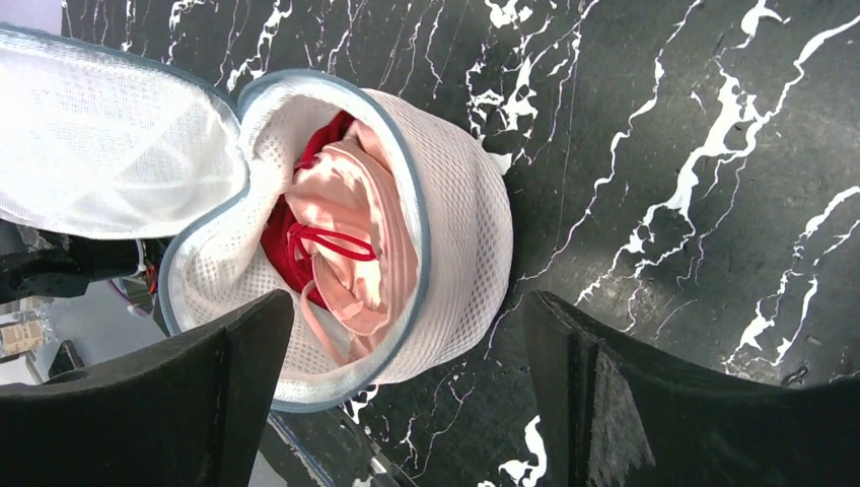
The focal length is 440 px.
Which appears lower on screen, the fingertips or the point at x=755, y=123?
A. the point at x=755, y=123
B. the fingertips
B. the fingertips
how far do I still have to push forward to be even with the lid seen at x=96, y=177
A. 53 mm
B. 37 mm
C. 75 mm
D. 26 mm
C. 75 mm
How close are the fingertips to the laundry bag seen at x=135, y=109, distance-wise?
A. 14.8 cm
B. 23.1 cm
A. 14.8 cm
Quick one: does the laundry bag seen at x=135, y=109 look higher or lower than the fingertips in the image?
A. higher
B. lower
A. higher
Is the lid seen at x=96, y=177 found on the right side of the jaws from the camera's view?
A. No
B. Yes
A. No
